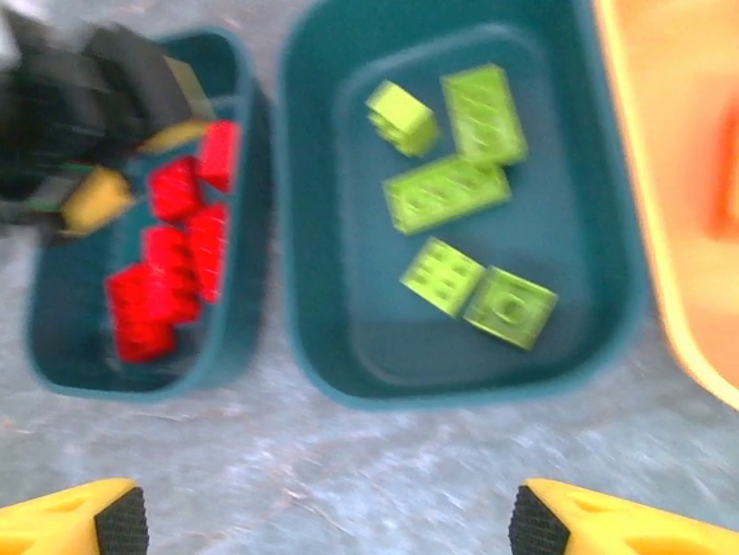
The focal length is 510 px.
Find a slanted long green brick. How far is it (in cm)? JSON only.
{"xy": [406, 123], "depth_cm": 29.5}
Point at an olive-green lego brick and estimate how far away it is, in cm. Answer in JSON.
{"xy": [510, 308], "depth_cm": 26.3}
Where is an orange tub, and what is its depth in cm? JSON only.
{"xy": [670, 49], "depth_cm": 27.1}
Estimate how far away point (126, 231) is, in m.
0.41
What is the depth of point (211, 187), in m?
0.38
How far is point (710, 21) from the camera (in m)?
0.27
